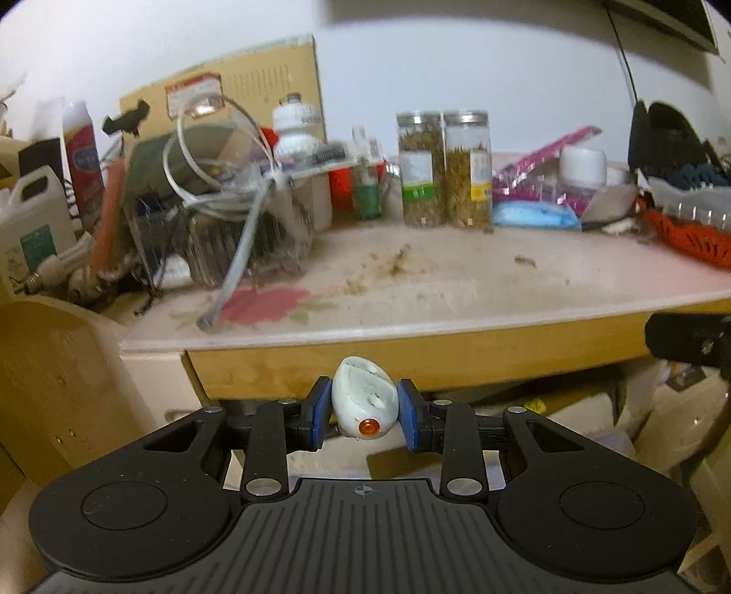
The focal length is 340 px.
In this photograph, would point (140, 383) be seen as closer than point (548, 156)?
Yes

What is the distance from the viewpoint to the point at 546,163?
438 mm

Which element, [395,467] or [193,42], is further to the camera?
[193,42]

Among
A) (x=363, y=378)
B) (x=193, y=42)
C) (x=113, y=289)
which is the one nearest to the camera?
(x=363, y=378)

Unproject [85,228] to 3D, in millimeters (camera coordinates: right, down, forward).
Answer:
(-484, -138, 432)

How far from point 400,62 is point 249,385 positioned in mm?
536

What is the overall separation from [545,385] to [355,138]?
38.5cm

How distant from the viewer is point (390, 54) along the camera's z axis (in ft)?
1.48

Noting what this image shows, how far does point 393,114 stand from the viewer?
502mm

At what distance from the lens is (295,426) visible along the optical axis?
99mm

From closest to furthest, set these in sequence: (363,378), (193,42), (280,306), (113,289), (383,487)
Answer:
(383,487) → (363,378) → (280,306) → (113,289) → (193,42)

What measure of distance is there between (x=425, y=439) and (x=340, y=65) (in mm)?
578

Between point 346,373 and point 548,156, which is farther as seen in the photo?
point 548,156

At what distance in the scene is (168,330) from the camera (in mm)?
245

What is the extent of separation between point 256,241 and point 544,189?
0.39 metres

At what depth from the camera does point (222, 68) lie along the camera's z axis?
1.411ft

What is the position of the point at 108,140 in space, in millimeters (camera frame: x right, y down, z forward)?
(-505, -333, 470)

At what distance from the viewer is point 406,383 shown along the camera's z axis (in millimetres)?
132

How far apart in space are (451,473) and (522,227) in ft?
1.30

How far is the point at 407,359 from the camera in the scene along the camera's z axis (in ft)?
0.74

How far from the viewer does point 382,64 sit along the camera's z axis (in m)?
0.46

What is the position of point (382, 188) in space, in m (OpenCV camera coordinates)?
(0.026, -0.162, 0.445)

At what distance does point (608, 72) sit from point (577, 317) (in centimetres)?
61.7
